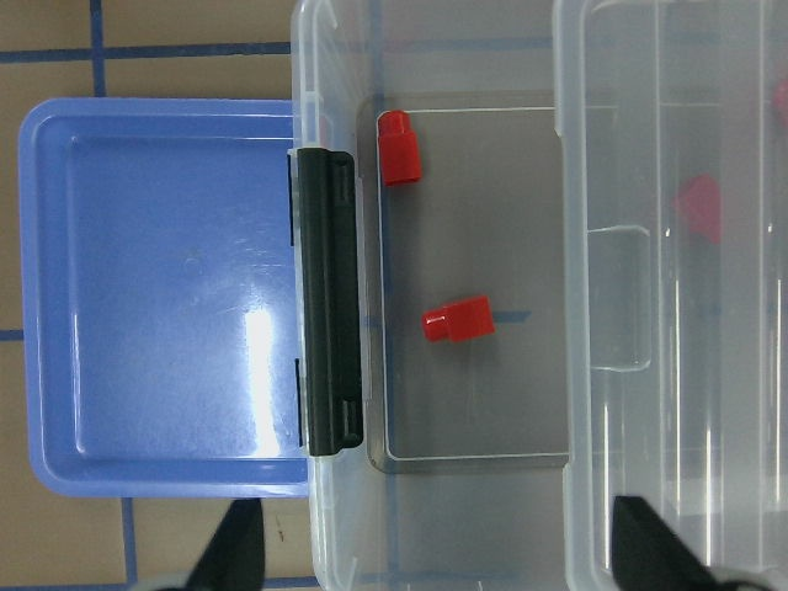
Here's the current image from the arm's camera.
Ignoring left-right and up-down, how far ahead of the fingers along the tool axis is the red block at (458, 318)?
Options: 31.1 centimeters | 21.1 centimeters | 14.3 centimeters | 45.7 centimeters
31.1 centimeters
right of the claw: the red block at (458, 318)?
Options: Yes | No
Yes
